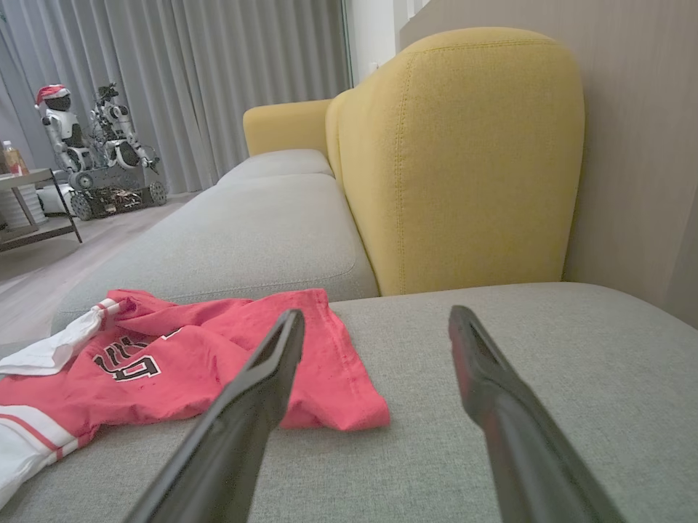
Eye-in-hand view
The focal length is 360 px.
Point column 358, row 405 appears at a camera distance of 24.3cm.
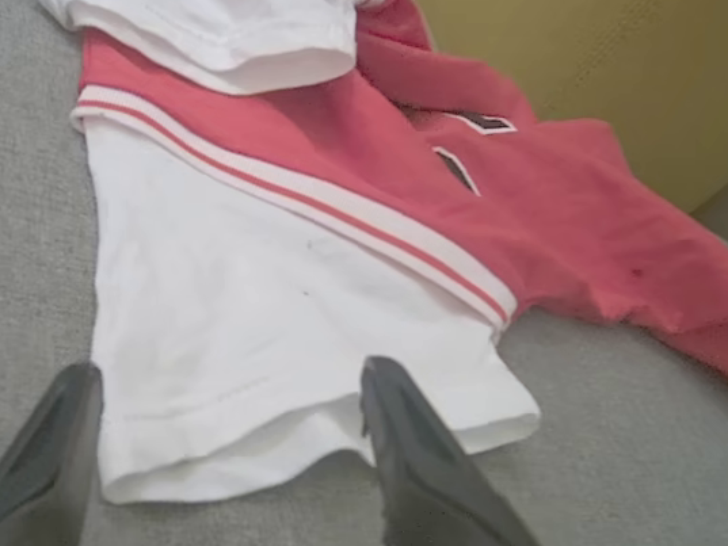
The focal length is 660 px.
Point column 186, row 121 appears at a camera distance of 21.7cm.
